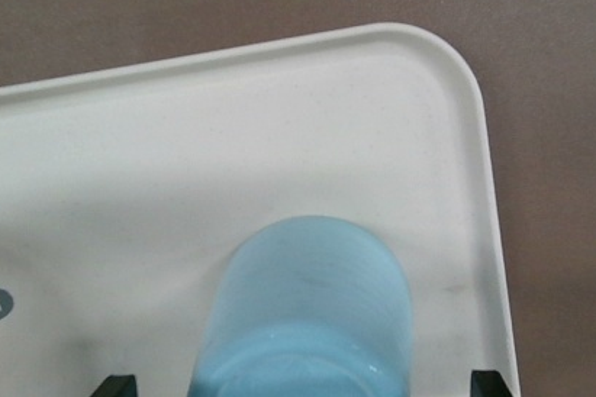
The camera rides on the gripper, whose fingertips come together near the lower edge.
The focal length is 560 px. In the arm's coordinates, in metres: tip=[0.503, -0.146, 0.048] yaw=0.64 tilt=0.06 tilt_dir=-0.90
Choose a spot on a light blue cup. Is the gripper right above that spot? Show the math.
Light blue cup: at (300, 368)
Where the gripper would land: (307, 383)
Error right in the picture ≈ 0.001 m
Error up in the picture ≈ 0.023 m
Picture right, in the arm's axes = (cos(yaw), sin(yaw)) = (cos(0.64), sin(0.64)) = (0.802, 0.597)
Picture up, in the arm's axes = (-sin(yaw), cos(yaw)) = (-0.597, 0.802)
Move = error right × picture right + error up × picture up = 0.001 × (0.802, 0.597) + 0.023 × (-0.597, 0.802) = (-0.013, 0.019) m
Target = tip + move = (0.503, -0.146) + (-0.013, 0.019) = (0.490, -0.127) m
Distance to move = √((-0.013)² + 0.019²) = 0.023 m
Lined up (within 0.02 m)? 0.023 ≥ 0.02, so no
